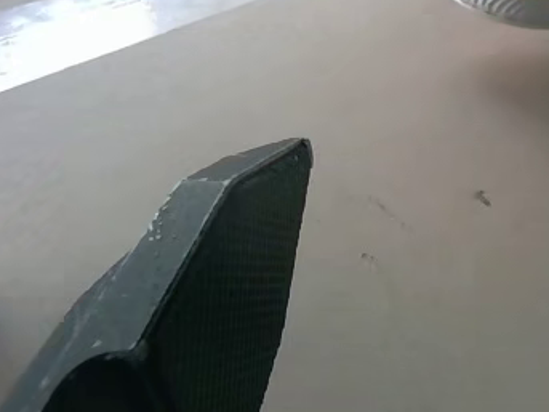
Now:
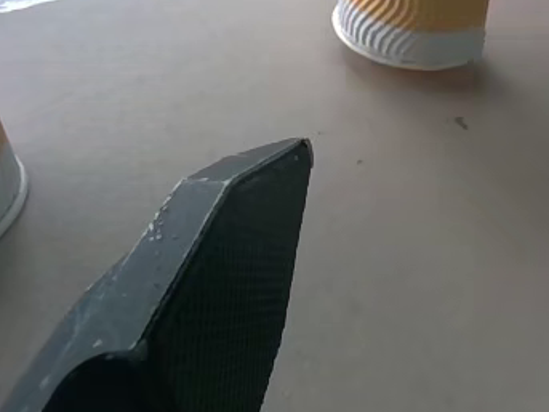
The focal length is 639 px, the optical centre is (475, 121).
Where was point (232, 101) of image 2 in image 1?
hidden
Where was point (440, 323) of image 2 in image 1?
out of view
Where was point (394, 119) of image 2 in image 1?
[407, 201]
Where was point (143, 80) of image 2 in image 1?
[127, 176]
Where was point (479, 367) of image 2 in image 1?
out of view
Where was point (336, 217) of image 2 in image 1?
[347, 337]
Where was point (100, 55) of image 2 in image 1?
[79, 147]
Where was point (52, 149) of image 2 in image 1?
[21, 276]
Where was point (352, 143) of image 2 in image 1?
[362, 237]
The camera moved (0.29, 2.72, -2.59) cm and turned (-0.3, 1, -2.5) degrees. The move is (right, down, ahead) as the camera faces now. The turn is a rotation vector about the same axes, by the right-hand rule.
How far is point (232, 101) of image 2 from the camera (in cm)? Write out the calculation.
In image 1: hidden, so can't triangulate
Estimated depth ≈ 23.9 cm
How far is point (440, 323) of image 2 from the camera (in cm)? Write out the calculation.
In image 1: out of view, so can't triangulate
Estimated depth ≈ 18.1 cm
